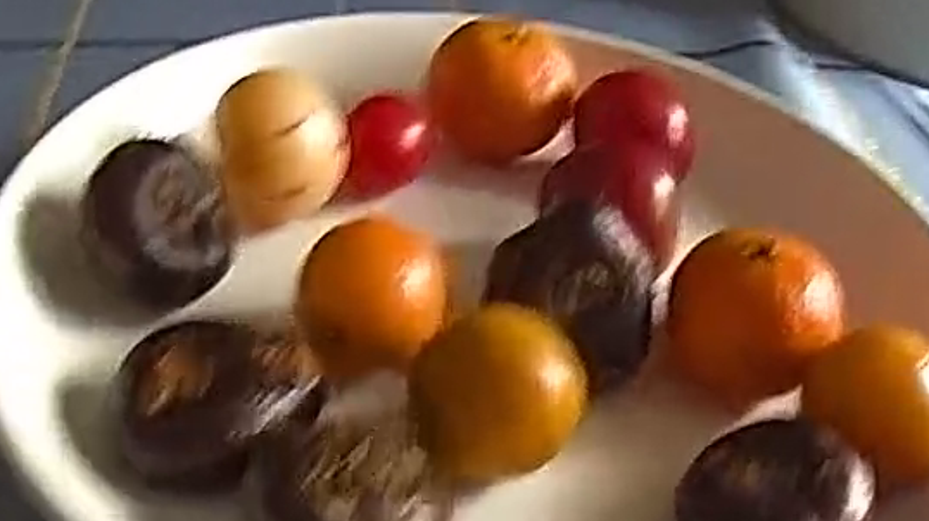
Prompt: Is the orange at column 750, row 299 more than 76 millimetres in width?
Response: no

